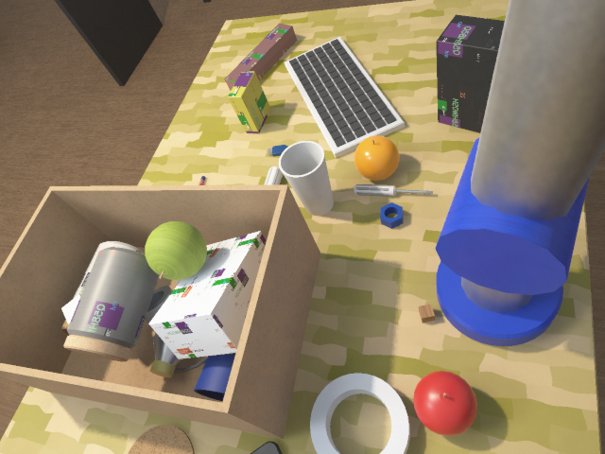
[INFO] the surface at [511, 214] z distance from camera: 34.9 centimetres
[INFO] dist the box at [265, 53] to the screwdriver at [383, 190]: 44.2 centimetres
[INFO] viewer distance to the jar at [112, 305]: 51.4 centimetres
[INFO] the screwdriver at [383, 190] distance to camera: 67.5 centimetres
